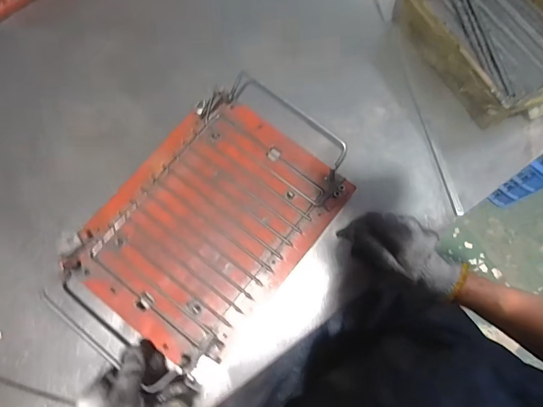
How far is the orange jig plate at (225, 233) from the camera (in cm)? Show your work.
Endpoints: (290, 137), (118, 340)
True size ~ 33.7 cm
Size in pixels = sqrt((290 - 118)**2 + (340 - 137)**2) = 266 px
Focal length ~ 360 px
Distance from the camera = focal length * true size / size in pixels = 360 * 33.7 / 266 = 45.6 cm
